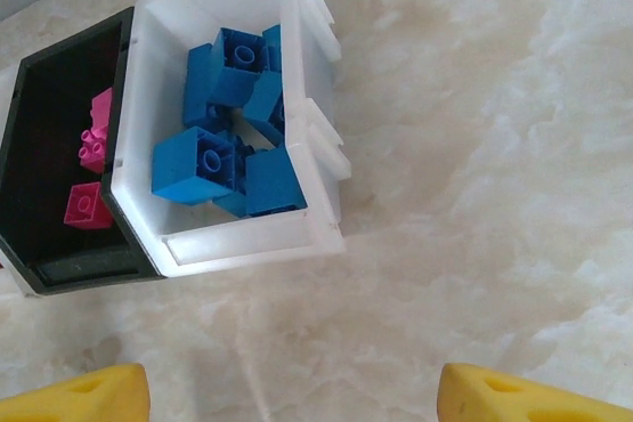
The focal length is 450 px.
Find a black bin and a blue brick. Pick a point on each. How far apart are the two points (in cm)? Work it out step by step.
Black bin: at (58, 258), depth ≈ 31.2 cm
Blue brick: at (193, 163), depth ≈ 24.7 cm
Difference in the image plane ≈ 12.4 cm
Depth difference = 31.2 − 24.7 = 6.5 cm
Straight-line distance = √(difference in the image plane² + depth difference²) = √(12.4² + 6.5²) = 14.0 cm
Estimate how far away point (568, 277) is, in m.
0.211
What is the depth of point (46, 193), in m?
0.341
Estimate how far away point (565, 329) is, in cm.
20.5
